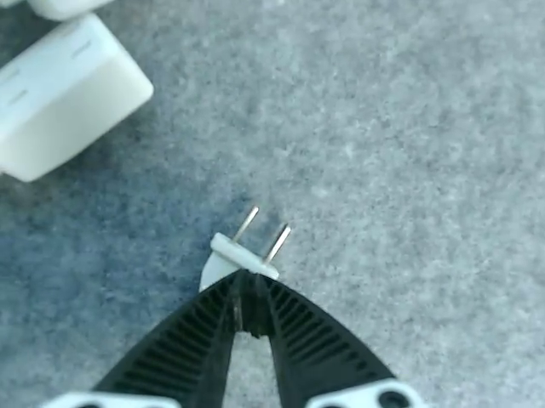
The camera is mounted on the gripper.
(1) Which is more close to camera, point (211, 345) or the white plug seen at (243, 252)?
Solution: Point (211, 345)
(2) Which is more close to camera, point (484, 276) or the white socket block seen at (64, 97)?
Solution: The white socket block seen at (64, 97)
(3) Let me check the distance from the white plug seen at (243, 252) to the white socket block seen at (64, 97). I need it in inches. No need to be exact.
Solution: Approx. 3 inches
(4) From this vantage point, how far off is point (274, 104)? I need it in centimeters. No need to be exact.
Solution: Approx. 14 centimeters
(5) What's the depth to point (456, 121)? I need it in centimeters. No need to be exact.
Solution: Approx. 14 centimeters
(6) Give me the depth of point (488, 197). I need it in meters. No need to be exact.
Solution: Approx. 0.14 meters
